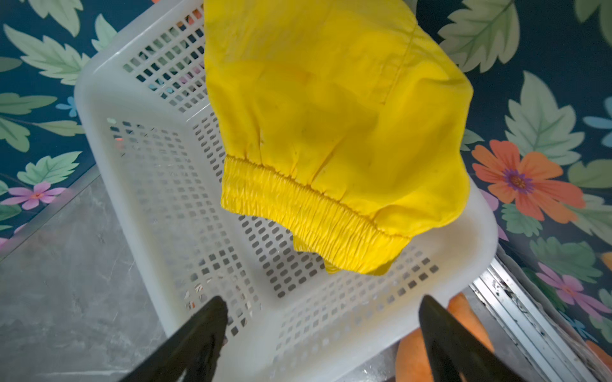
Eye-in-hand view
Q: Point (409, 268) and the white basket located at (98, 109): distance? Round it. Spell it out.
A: thirteen inches
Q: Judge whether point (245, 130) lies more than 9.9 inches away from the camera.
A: nope
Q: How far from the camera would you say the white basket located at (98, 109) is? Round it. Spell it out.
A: nine inches
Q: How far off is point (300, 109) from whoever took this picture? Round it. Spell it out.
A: six inches
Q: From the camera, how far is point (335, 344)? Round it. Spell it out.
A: seven inches
